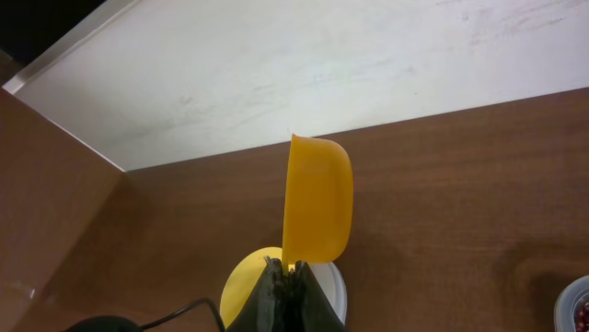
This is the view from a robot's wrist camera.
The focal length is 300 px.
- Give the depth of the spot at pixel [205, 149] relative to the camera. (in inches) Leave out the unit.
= 30.9
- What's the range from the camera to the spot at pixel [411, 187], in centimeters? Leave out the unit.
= 44.2
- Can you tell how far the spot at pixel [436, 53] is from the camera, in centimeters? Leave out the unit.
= 42.5
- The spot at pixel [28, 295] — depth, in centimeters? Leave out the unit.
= 78.2
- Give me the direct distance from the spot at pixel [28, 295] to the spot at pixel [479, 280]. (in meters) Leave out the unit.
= 1.033
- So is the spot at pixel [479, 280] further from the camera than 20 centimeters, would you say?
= yes
